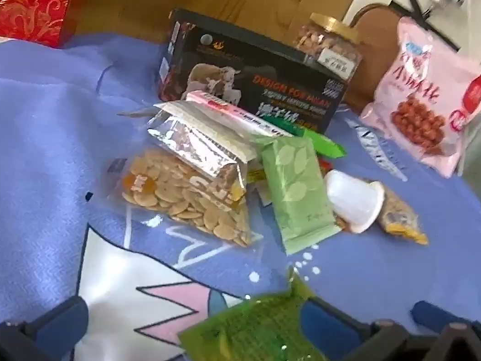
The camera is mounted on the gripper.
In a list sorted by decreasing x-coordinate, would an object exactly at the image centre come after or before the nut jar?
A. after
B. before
A.
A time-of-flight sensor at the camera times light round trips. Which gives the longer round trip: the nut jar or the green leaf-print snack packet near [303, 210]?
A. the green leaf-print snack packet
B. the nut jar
B.
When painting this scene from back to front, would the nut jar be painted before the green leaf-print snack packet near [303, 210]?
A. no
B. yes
B.
